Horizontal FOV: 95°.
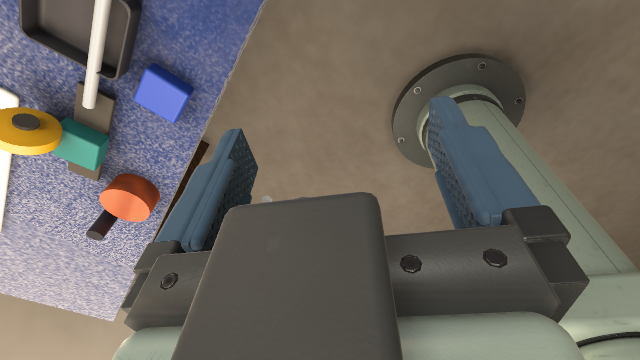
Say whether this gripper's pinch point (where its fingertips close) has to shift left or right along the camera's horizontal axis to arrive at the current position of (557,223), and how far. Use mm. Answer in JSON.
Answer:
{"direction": "right", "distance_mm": 53}

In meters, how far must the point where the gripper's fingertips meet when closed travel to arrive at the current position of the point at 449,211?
0.07

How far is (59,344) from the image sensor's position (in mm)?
1810

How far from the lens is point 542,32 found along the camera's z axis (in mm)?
958

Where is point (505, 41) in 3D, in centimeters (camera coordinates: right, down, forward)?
(61.9, -46.2, 98.0)

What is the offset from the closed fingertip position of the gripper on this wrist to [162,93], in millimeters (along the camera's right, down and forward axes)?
(-185, -74, 173)

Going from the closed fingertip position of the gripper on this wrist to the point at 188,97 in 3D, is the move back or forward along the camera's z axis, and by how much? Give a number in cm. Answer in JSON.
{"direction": "forward", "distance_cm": 17.8}

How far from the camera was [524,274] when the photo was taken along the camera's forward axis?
0.06 meters

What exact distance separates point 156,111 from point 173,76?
4.7 centimetres

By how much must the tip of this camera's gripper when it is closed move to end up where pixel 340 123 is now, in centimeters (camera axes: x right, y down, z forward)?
(7.7, -21.0, 105.7)

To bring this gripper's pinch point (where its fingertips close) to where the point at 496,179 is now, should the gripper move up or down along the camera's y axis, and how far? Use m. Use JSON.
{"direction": "down", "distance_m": 0.023}

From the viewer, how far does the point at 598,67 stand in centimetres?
102.3

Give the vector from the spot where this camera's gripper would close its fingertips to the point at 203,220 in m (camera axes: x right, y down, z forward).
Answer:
(-0.051, 0.038, -0.049)

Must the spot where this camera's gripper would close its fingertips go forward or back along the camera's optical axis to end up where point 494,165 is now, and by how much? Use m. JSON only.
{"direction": "back", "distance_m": 0.059}

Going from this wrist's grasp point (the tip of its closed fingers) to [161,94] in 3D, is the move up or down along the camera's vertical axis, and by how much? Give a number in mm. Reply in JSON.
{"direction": "up", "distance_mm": 73}

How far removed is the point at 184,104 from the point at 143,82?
45mm

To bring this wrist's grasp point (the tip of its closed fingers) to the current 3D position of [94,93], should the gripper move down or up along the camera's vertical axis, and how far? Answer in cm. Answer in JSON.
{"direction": "up", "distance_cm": 7.3}

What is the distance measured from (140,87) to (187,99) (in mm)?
50

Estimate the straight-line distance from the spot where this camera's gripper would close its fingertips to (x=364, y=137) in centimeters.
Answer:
112.3

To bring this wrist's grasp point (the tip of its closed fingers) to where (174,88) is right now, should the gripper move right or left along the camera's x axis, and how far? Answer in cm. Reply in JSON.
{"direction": "left", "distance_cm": 16.9}
